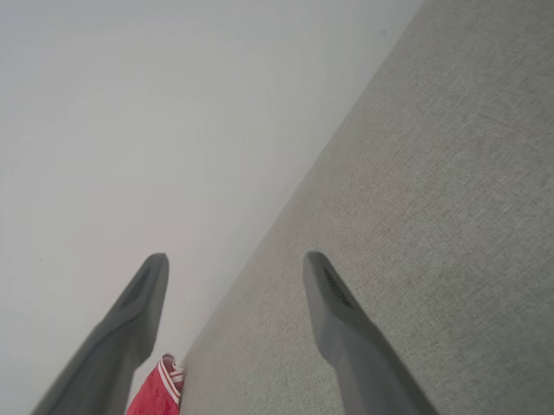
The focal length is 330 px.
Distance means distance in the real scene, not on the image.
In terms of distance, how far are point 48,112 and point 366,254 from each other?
555 mm

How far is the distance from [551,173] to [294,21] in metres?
0.436

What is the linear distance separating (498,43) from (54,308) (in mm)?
897

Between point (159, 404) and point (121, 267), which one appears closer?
point (159, 404)

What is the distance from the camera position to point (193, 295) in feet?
2.456

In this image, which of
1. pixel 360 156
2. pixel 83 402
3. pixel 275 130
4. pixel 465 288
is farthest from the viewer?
pixel 275 130

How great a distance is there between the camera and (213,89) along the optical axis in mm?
536

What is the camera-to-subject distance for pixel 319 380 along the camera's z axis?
25.2 cm

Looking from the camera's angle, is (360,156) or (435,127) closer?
(435,127)

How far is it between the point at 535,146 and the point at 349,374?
16.6 centimetres

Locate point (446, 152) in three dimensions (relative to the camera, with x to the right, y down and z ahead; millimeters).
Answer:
(108, -36, 230)

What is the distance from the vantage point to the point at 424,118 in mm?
262

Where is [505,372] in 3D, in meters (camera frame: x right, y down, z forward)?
(0.099, 0.072, 0.157)

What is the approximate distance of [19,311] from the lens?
71.3 centimetres

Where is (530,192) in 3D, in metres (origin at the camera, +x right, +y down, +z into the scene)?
(0.121, -0.007, 0.175)

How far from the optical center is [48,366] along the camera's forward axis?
82.5 cm

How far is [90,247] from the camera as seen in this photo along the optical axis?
2.135 feet

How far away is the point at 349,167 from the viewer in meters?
0.331

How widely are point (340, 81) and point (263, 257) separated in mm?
315

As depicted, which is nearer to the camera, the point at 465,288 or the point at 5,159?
the point at 465,288

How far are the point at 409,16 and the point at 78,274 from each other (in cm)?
78.1

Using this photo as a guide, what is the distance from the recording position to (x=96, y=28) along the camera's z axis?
0.466 metres

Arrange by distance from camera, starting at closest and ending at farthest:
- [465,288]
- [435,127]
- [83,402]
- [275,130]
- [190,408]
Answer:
[83,402]
[465,288]
[435,127]
[190,408]
[275,130]
